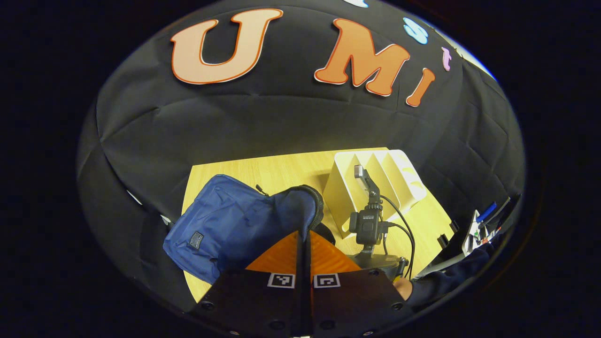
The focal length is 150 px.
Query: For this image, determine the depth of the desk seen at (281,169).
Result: Roughly 62cm
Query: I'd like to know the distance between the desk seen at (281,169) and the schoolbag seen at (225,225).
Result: Roughly 36cm
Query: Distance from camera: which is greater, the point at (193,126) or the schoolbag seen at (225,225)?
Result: The point at (193,126)
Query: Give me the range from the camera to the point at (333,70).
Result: Roughly 36cm
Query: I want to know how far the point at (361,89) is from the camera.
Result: Roughly 45cm
